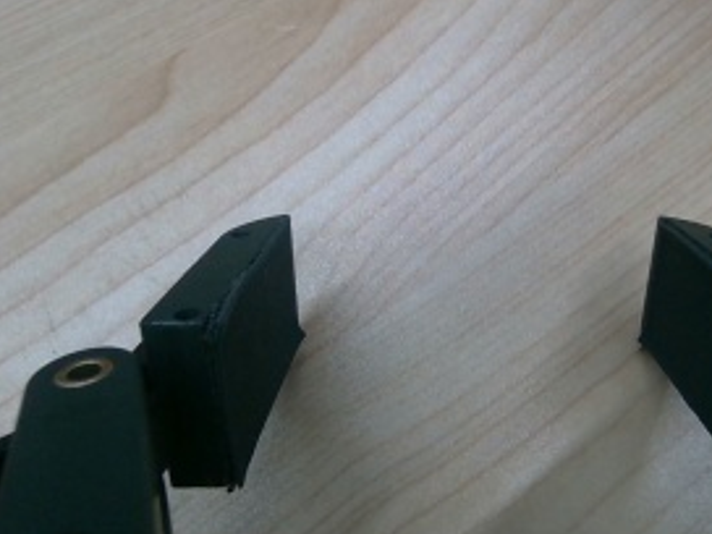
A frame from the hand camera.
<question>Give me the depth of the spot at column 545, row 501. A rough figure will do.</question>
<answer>approximately 9 centimeters</answer>
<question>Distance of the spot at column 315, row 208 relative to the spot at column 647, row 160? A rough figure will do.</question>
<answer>approximately 7 centimeters</answer>
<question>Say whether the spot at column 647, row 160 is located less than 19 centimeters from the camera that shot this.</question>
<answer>yes</answer>
